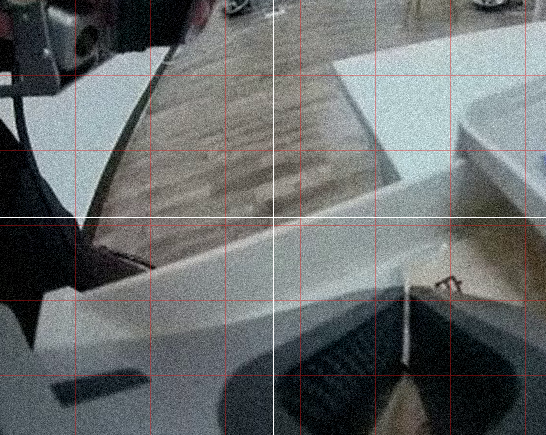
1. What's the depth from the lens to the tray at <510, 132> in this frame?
0.08 meters
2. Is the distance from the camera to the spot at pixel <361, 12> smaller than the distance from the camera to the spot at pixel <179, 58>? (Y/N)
Y
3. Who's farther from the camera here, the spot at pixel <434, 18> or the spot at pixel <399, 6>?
the spot at pixel <399, 6>
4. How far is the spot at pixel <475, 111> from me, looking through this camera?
0.09 meters
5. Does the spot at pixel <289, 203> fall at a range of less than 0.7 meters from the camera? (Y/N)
N
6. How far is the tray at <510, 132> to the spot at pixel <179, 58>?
3.21 meters
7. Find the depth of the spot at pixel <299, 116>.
1.58 meters
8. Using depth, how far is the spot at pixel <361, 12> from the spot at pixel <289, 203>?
2.31 meters
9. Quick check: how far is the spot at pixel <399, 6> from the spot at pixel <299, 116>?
1.94 meters
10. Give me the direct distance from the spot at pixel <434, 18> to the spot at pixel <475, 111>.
2.76 meters
